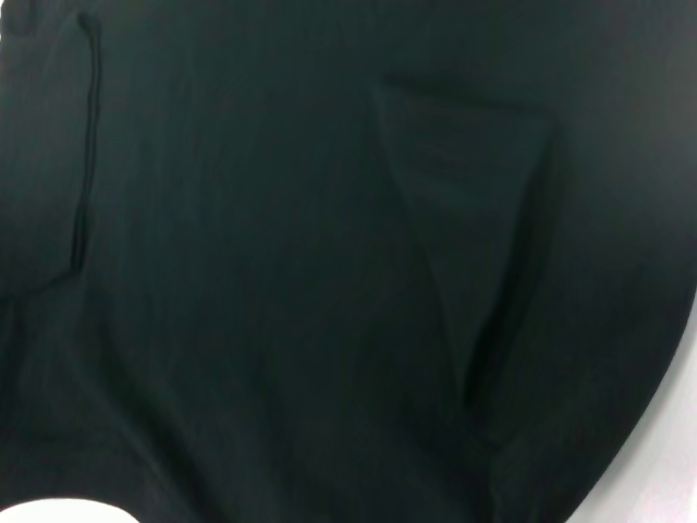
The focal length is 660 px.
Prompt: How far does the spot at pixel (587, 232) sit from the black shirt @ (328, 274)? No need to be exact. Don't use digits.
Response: Eleven centimetres

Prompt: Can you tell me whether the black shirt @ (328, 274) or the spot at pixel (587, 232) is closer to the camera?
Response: The spot at pixel (587, 232)

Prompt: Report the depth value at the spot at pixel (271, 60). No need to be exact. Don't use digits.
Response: Thirty-three centimetres

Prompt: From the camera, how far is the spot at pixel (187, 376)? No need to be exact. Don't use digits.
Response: Thirty-one centimetres

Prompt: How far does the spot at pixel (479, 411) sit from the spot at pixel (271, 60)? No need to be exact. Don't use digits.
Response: Twenty centimetres

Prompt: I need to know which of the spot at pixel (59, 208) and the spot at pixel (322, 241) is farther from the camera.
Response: The spot at pixel (59, 208)

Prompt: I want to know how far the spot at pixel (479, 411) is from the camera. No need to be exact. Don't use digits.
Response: Twenty-three centimetres

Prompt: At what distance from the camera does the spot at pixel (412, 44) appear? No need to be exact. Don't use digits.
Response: Twenty-eight centimetres

